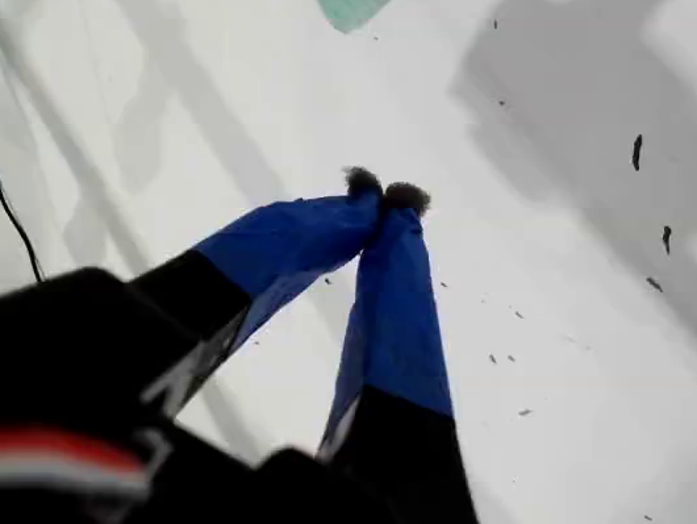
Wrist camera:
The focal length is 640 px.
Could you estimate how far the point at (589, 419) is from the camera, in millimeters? The camera is 254 mm from the point at (589, 419).
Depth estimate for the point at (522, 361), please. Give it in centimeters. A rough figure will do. Depth: 26 cm.
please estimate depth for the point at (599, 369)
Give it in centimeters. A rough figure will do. It's roughly 24 cm from the lens.
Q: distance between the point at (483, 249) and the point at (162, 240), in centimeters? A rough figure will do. The distance is about 24 cm.
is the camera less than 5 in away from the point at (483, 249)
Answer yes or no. No.
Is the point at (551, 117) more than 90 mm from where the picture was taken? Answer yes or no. Yes.
